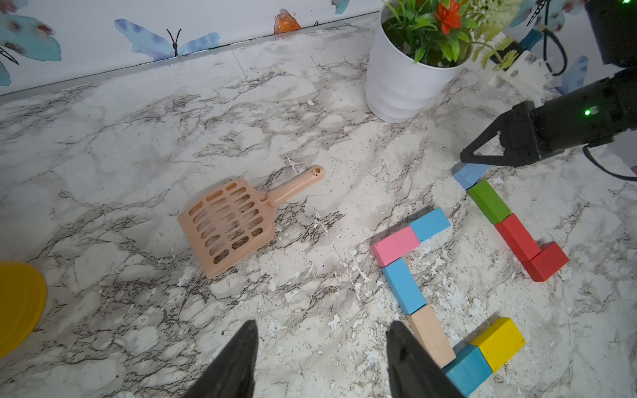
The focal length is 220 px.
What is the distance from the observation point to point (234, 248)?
10.38 inches

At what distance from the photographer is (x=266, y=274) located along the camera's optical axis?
273 mm

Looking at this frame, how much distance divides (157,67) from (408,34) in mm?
373

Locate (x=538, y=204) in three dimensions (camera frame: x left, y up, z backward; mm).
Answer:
(-359, -3, -369)

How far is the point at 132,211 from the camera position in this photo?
275 mm

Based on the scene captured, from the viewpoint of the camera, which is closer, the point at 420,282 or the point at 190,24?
the point at 420,282

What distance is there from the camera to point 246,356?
7.9 cm

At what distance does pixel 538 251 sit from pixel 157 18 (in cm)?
65.0

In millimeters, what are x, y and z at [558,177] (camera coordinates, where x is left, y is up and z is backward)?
(-419, 42, -395)

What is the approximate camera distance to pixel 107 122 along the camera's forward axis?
1.010 feet

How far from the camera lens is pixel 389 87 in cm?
31.3

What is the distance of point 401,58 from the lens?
268 mm

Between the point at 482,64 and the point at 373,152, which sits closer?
the point at 482,64

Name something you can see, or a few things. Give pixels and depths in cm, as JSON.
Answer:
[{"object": "tan slotted plastic scoop", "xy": [227, 224], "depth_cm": 26.4}]

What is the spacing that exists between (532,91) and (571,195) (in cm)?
24.8

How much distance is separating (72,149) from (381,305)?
0.44m

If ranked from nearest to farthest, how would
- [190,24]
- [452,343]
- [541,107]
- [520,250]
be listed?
[541,107]
[452,343]
[520,250]
[190,24]

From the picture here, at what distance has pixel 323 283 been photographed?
28.0cm
